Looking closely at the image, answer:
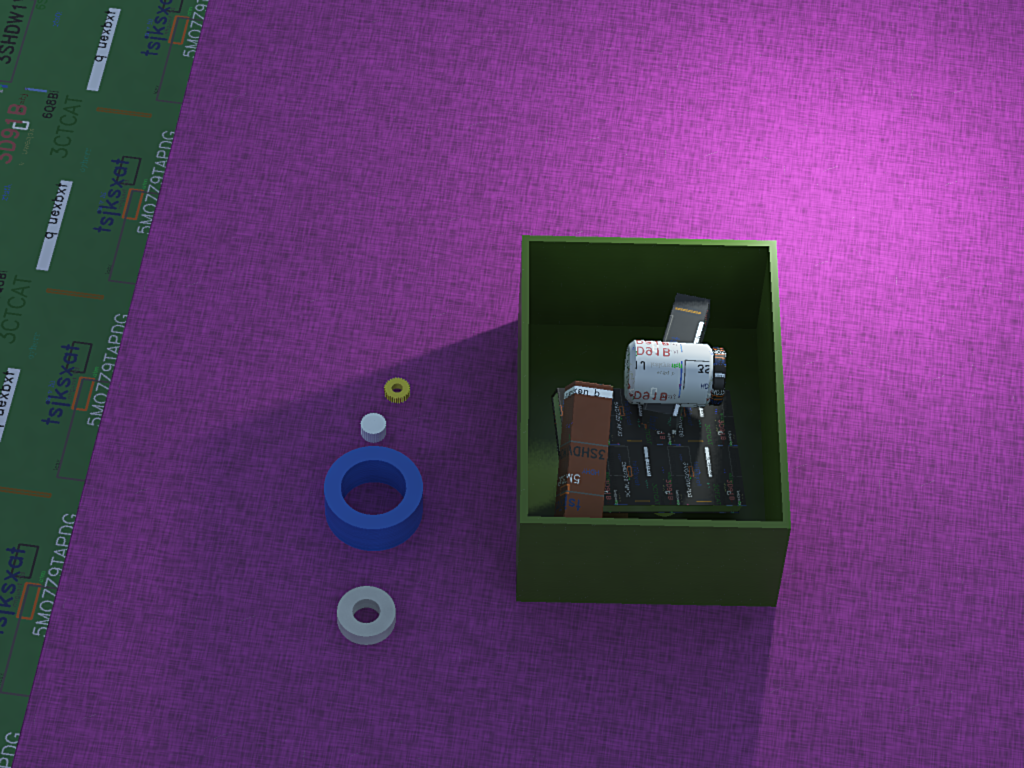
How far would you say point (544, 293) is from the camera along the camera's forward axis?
375.1 cm

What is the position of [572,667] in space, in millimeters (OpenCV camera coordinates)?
(69, 322, 3534)

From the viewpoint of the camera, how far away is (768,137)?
13.072ft

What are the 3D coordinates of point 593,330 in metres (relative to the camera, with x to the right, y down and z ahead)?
(0.099, -0.065, 3.800)

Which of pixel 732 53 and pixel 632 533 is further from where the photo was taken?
pixel 732 53

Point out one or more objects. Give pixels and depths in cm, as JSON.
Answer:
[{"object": "cap", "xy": [373, 427], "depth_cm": 369.1}, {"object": "box", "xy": [583, 450], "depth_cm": 351.8}]

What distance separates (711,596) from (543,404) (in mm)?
335

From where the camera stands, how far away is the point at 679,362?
3.57 meters

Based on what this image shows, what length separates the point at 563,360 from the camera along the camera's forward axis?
377.3 centimetres

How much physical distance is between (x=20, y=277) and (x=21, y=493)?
0.40m

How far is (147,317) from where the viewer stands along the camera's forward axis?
3797 mm

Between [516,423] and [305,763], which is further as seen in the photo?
[516,423]

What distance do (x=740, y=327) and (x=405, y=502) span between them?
0.50m

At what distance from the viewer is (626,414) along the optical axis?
3617 mm

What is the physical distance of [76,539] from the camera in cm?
361.4

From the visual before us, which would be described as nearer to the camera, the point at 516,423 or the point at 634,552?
the point at 634,552

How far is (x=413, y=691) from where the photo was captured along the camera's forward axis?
3.51 m

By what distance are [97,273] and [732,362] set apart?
1.40 m
